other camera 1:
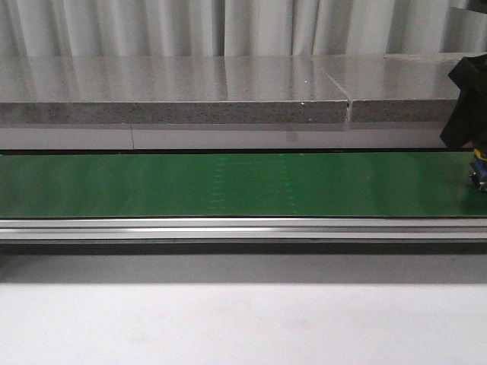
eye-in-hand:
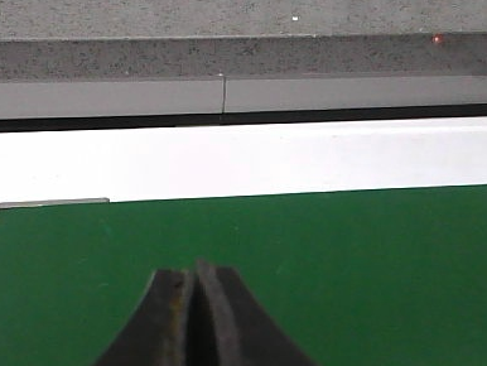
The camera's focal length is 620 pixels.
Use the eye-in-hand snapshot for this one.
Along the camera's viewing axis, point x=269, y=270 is 36.6 cm out.
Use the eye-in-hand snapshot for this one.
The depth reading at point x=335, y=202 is 41.4 cm.
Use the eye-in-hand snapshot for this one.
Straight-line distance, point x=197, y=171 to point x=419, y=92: 23.3 cm.
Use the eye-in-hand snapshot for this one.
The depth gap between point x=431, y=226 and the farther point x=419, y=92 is 20.9 cm.
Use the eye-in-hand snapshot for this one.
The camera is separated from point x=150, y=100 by 57.5 cm.
